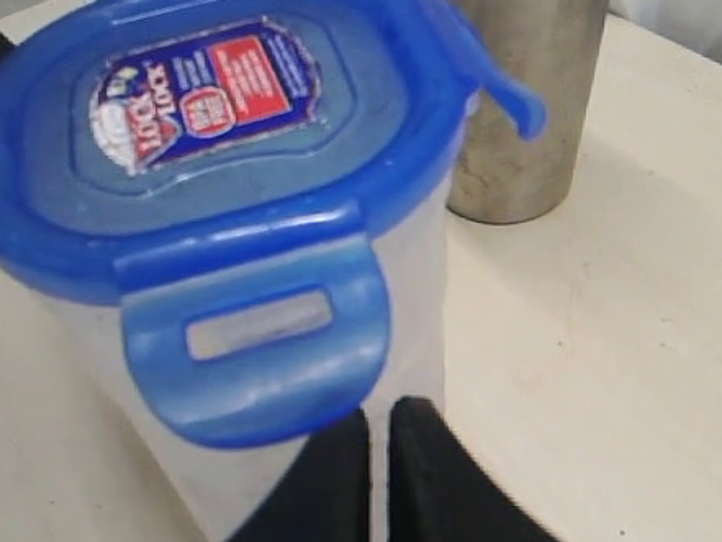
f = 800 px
What depth does the camera see the spot at pixel column 262, row 69 at? No need to be exact.
Approximately 0.13 m.
What's the depth to the spot at pixel column 472, row 252? No need to be exact.
Approximately 0.33 m.
what is distance of the spot at pixel column 388, row 215 to the camera
No need to be exact.
Approximately 0.11 m.
If I drew a straight line from the spot at pixel column 351, row 410 to the spot at pixel column 262, row 69, how long would it be? No need to be exact.
Approximately 0.06 m.
